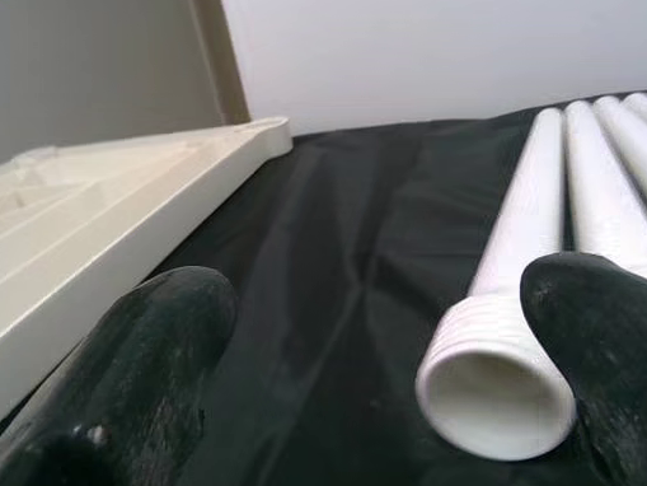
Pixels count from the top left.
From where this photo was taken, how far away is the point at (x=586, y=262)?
8.4 cm

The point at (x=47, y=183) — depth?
61.9 cm

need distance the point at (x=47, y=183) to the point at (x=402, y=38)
45.9 cm

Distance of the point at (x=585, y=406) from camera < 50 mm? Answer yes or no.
no

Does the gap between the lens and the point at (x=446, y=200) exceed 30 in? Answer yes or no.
no

